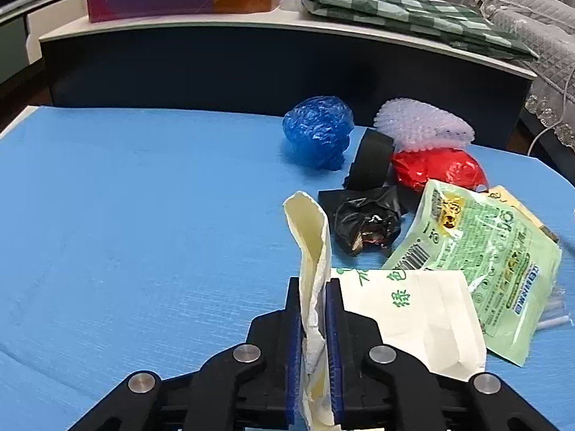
Operator: Which side of the image would the cream paper bag at (418, 318) move toward on its way to the blue wad at (319, 131), the left or the right?
Robot: left
Operator: Is the blue wad at (319, 131) located up or down from the cream paper bag at (418, 318), as seen in the picture?
Robot: up
Operator: Does the blue wad at (319, 131) have a width below 80 mm? Reply YES or NO.
Robot: YES
Operator: would the cream paper bag at (418, 318) travel farther from the camera or closer to it on its way to the blue wad at (319, 131)?
Robot: farther
